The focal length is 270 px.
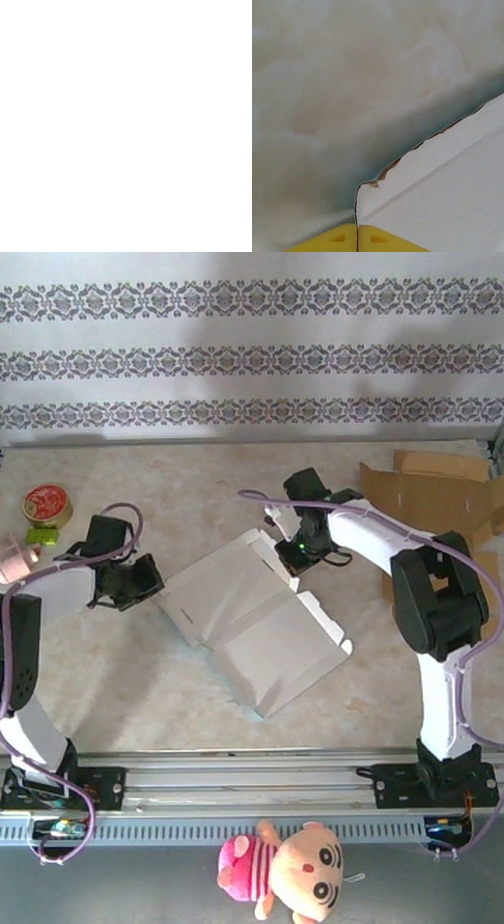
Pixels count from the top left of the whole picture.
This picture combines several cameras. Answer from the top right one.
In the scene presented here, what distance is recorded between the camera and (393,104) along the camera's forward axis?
0.411 feet

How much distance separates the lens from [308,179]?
106 mm

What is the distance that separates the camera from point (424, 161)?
0.445 feet

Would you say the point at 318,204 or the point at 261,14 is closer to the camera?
the point at 261,14

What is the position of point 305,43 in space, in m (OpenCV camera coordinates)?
(-0.027, -0.030, 0.099)

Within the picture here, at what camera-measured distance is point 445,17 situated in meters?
0.137

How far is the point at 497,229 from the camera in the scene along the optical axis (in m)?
0.184

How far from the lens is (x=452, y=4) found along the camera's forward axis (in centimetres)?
13.9

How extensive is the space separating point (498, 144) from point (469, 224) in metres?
0.052

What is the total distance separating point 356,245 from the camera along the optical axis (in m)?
0.073

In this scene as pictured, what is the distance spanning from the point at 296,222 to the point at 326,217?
0.013m

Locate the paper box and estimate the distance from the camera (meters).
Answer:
(483, 200), 0.170 meters

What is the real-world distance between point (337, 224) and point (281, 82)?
0.213 ft

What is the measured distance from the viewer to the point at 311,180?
107 millimetres

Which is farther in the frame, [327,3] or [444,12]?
[444,12]

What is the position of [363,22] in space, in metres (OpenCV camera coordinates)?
(-0.006, -0.042, 0.112)

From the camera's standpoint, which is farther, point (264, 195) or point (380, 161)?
point (380, 161)

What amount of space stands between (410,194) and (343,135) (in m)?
0.047
